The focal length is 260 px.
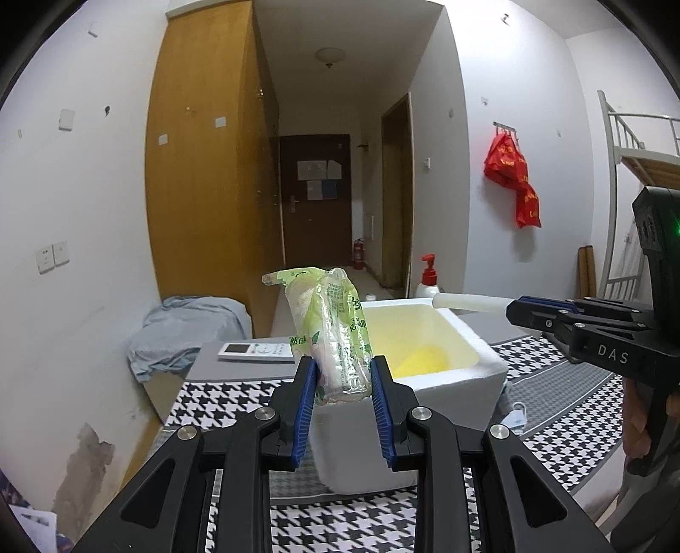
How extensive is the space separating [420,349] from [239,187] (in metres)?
1.294

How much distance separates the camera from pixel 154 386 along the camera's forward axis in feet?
3.133

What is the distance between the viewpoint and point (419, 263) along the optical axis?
2.098m

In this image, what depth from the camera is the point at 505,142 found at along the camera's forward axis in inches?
44.58

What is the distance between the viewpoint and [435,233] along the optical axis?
70.01 inches

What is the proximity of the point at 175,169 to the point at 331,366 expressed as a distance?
1.529 metres

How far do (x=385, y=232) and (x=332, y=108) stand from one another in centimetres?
222.0

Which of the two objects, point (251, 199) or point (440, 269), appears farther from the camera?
point (440, 269)

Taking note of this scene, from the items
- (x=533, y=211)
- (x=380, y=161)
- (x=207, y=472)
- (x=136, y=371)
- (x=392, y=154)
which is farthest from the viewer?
(x=380, y=161)

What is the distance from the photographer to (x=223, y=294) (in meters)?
1.404

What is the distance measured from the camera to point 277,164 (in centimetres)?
334.6

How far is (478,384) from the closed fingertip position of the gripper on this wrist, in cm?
12.8

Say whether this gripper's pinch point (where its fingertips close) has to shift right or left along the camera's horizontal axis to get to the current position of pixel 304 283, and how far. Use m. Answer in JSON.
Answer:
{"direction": "left", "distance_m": 0.020}

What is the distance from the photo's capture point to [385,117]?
7.624ft

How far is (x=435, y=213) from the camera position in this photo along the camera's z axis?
1731 millimetres

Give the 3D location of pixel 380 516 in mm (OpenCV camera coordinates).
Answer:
(41, 235, 204)

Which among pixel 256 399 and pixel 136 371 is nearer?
pixel 256 399

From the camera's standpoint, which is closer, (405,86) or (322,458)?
(322,458)

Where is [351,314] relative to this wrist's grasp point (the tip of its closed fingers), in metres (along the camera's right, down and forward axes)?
(0.005, -0.026, 0.000)

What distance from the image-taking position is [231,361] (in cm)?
48.7

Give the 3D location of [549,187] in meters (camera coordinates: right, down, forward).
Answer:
(1.516, -0.794, 1.336)

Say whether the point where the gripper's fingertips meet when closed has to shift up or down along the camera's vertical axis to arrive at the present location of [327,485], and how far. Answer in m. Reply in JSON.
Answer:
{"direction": "down", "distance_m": 0.162}

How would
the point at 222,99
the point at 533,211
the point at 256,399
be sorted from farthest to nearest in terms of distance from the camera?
the point at 533,211
the point at 222,99
the point at 256,399

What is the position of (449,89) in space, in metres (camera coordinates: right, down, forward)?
(0.697, -1.338, 1.188)

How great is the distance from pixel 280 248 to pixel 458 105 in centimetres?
290.2

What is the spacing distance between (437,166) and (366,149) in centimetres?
201.1

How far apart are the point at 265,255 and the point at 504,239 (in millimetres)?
1846
